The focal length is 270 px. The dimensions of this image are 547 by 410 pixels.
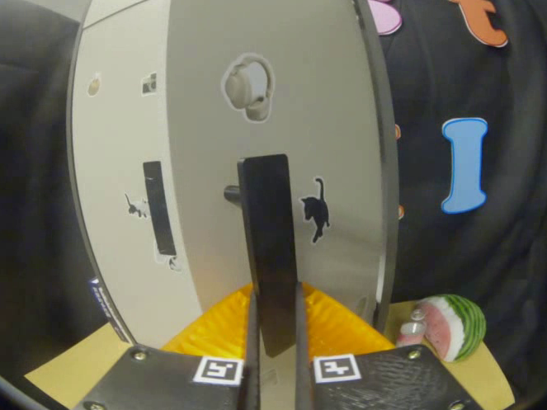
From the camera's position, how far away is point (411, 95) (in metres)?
0.59

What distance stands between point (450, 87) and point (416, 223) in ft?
1.52

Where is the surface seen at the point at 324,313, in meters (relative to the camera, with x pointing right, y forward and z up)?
(0.023, 0.115, -0.058)

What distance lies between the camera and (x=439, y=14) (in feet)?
1.54

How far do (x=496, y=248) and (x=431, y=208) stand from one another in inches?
13.33

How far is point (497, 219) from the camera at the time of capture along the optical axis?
62.6 cm

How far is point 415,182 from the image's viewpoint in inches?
26.59

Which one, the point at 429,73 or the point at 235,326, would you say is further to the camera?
the point at 429,73

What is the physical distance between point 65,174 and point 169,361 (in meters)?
1.14

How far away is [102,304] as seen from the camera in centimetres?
60.8

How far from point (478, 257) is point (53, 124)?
1704mm

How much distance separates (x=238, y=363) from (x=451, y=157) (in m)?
0.78

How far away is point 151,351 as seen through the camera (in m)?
0.07

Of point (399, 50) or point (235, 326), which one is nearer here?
point (235, 326)

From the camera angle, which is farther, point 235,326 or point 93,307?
point 93,307

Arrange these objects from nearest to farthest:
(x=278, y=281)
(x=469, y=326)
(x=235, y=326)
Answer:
(x=235, y=326)
(x=278, y=281)
(x=469, y=326)

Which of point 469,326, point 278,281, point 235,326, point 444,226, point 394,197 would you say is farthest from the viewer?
point 444,226

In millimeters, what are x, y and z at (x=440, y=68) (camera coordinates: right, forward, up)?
(469, 537, 413)

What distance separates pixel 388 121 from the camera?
0.916ft

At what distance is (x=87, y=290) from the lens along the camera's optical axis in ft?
2.92

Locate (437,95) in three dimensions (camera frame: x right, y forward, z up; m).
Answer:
(0.453, 0.569, 0.328)

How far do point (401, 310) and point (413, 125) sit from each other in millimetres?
679

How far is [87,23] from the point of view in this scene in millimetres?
295
